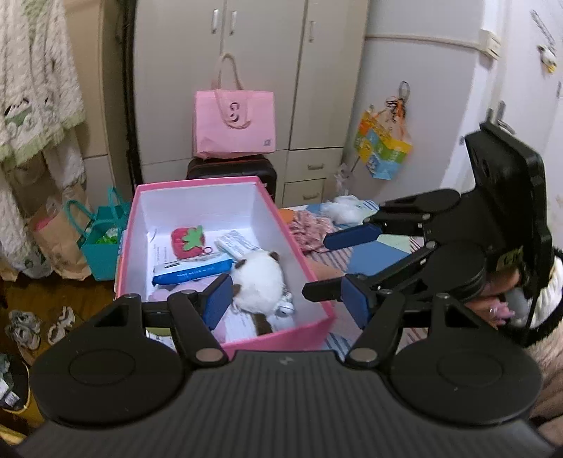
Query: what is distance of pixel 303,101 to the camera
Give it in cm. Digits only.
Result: 115.7
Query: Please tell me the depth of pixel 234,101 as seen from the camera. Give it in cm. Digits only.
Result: 95.2
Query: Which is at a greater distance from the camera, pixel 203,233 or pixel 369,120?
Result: pixel 369,120
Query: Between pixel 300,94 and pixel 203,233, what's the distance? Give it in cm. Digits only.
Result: 92.2
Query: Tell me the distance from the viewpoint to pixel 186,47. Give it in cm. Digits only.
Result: 80.9
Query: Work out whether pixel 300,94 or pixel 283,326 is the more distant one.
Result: pixel 300,94
